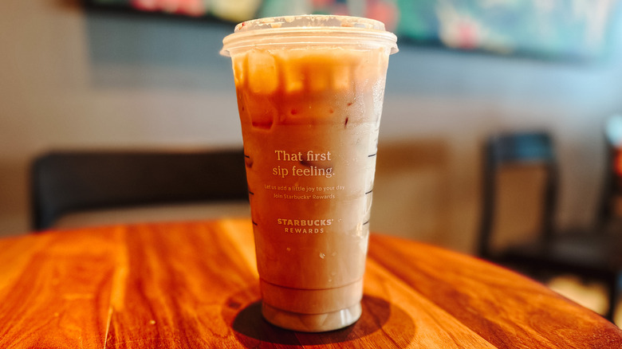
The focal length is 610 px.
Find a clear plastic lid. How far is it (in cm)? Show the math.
Location: (309, 32)
Endpoints: (223, 40), (392, 33)
Span in pixels = √((392 − 223)² + (40 − 33)²) = 169 px
Real span ≈ 9.8 cm
Distance from the camera = focal length × real span / span in pixels = 610 × 9.8 / 169 = 35.4 cm
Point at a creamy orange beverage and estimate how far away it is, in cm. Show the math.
Location: (311, 157)
Endpoints: (309, 16), (311, 329)
Span in pixels = √((311 − 309)² + (329 − 16)²) = 313 px
Real span ≈ 18.6 cm
Distance from the camera = focal length × real span / span in pixels = 610 × 18.6 / 313 = 36.2 cm
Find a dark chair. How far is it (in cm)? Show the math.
Location: (131, 180)
Endpoints: (32, 188), (244, 172)
Span in pixels = √((244 − 32)² + (188 − 172)²) = 213 px
Real span ≈ 35.7 cm
Distance from the camera = focal length × real span / span in pixels = 610 × 35.7 / 213 = 102.2 cm
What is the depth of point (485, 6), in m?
1.389
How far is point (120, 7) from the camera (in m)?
0.991
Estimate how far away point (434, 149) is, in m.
1.427
